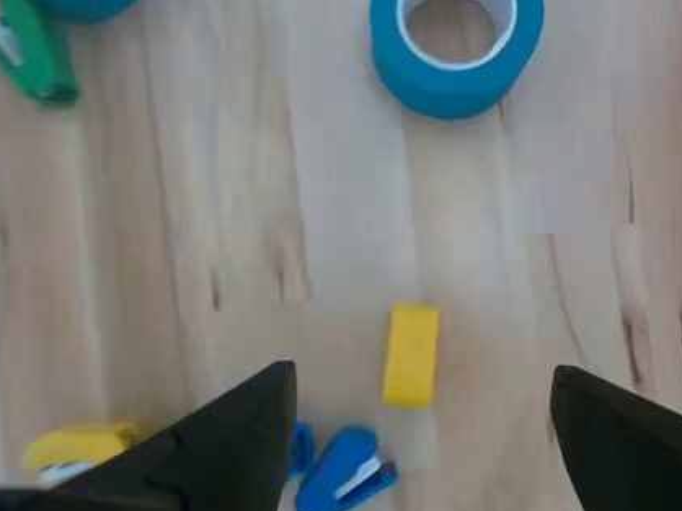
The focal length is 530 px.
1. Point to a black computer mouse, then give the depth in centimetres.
Black computer mouse not found.
